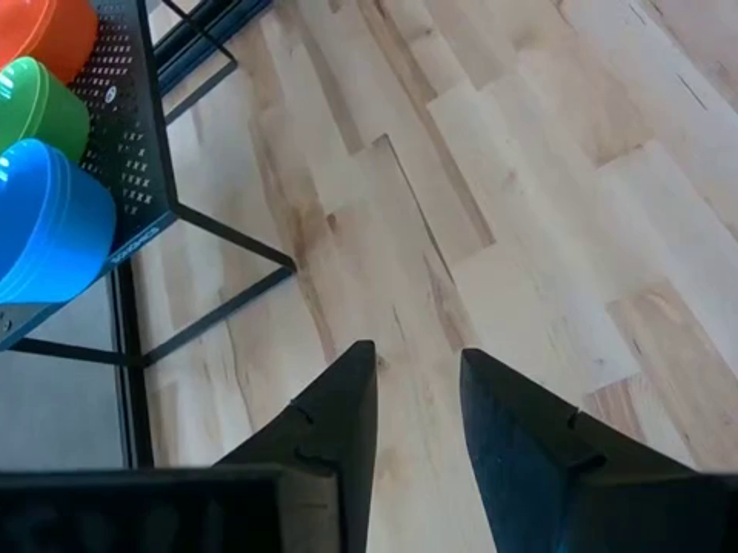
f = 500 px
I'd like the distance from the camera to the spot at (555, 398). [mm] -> Estimated at 79 mm.
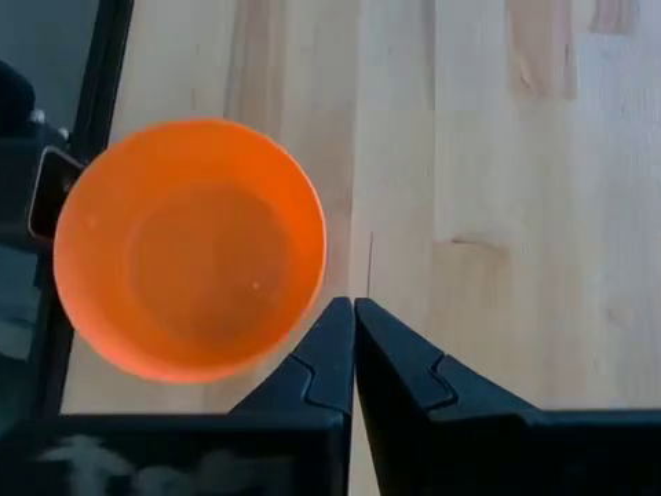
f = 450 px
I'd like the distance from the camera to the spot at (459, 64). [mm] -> Estimated at 271 mm.
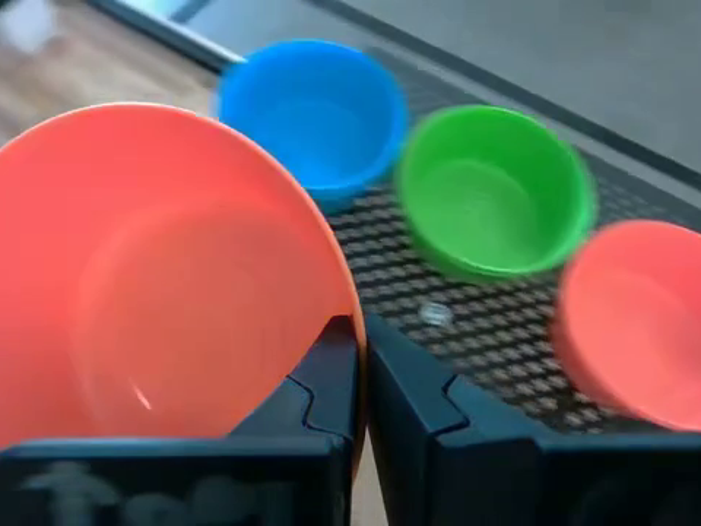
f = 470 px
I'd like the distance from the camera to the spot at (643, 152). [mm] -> Estimated at 1681 mm.
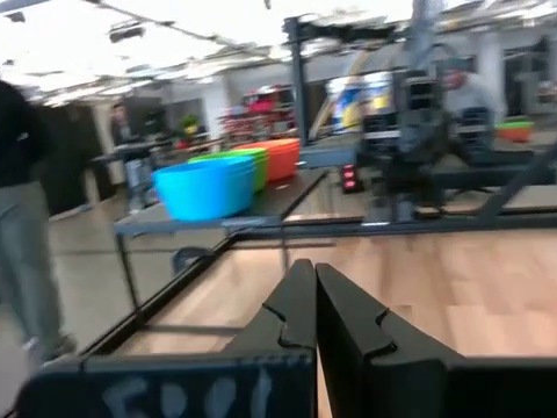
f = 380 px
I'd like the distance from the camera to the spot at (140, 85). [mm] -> Estimated at 4388 mm.
